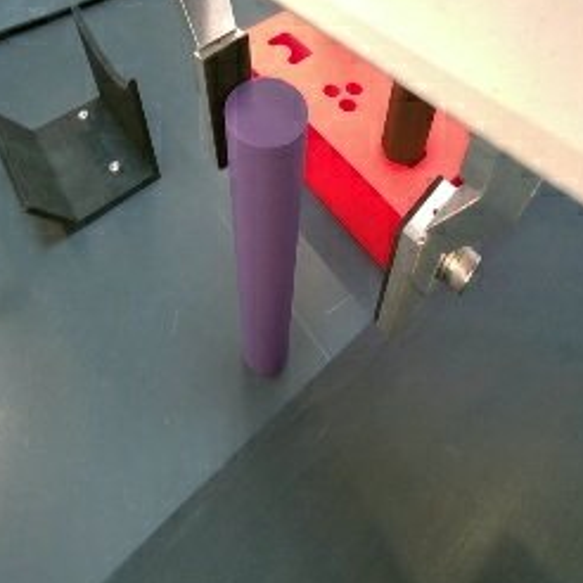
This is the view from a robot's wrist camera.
Please compare point x=323, y=496 and point x=470, y=551 and say which is nearer to the camera.
Point x=470, y=551.
Depth reading at point x=167, y=107? No need to be exact.
Roughly 39 centimetres.
How far is point x=347, y=470 beyond point x=536, y=394 as seen from the camera? No need to be exact.
Roughly 2 centimetres.
what depth is point x=295, y=27 at
No need to be exact.
Roughly 37 centimetres.
the depth at point x=31, y=340? No need to be exact.
Roughly 27 centimetres.
Q: distance between point x=347, y=470 and point x=470, y=551? No need to be exact.
Roughly 6 centimetres.
